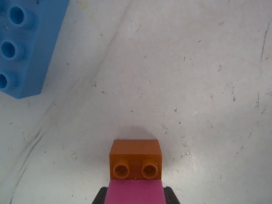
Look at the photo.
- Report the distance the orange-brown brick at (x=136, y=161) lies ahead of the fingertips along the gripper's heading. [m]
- 0.005 metres
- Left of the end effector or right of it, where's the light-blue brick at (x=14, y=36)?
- Left
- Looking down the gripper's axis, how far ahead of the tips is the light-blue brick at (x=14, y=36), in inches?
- 0.9 inches
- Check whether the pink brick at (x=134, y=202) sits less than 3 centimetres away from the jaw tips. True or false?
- True
